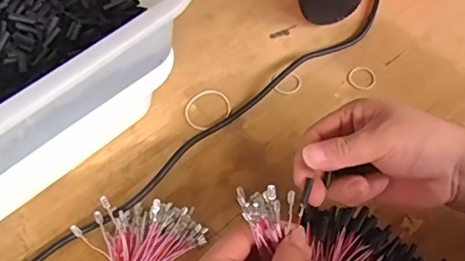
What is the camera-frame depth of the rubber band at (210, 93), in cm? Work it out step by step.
Edges: (186, 121), (226, 96)
Actual span parallel to the image plane ≈ 4.8 cm
Apparent span = √((226 - 186)² + (121 - 96)²) = 47 px
Focal length ≈ 490 px
Depth = focal length × actual span / apparent span = 490 × 4.8 / 47 = 50.0 cm
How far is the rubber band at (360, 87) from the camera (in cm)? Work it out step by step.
Edges: (346, 78), (376, 78)
Actual span parallel to the image plane ≈ 3.1 cm
Apparent span = 376 - 346 = 30 px
Depth = focal length × actual span / apparent span = 490 × 3.1 / 30 = 50.6 cm
